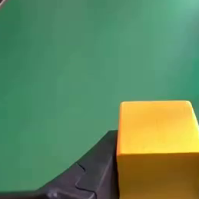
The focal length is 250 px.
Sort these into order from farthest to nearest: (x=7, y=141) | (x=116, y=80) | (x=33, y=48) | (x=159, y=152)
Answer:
(x=33, y=48)
(x=116, y=80)
(x=7, y=141)
(x=159, y=152)

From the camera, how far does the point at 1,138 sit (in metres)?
0.26

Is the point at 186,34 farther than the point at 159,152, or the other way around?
the point at 186,34

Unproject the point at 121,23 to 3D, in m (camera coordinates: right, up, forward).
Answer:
(0.030, 0.101, 0.330)

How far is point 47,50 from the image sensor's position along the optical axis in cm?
30.9

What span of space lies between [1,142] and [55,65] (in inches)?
4.00

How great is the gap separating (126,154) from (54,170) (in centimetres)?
17.2

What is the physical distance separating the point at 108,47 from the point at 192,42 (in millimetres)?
109

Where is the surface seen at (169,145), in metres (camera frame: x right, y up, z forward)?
(0.023, -0.015, 0.079)

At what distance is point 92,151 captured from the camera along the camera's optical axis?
0.09 meters

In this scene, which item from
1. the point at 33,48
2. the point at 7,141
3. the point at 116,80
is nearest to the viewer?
the point at 7,141

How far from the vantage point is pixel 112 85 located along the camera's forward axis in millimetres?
281

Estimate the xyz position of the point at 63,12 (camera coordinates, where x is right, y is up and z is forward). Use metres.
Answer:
(-0.047, 0.116, 0.343)

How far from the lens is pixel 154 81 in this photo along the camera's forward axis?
11.07 inches

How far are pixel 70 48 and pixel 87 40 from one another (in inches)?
0.99

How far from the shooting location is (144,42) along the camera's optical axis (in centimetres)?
31.2

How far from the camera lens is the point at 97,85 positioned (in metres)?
0.28

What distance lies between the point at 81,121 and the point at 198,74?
0.15 m

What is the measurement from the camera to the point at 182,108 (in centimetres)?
9.8

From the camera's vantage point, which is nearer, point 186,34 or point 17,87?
point 17,87

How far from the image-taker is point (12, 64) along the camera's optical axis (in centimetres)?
30.1

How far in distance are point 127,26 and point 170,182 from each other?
0.899 feet

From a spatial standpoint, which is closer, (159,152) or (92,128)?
(159,152)
